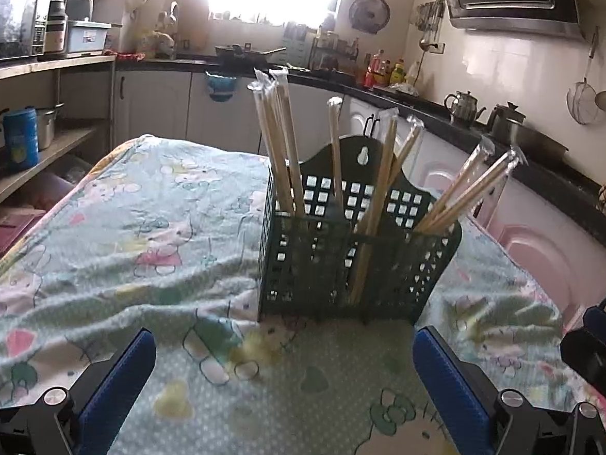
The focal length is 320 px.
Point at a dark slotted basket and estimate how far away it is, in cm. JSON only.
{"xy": [309, 254], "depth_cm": 25.9}
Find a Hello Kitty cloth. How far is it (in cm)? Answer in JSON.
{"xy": [295, 452], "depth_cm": 18.3}
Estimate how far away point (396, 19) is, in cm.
178.1
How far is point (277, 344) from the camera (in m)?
0.264
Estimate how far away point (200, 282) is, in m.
0.307
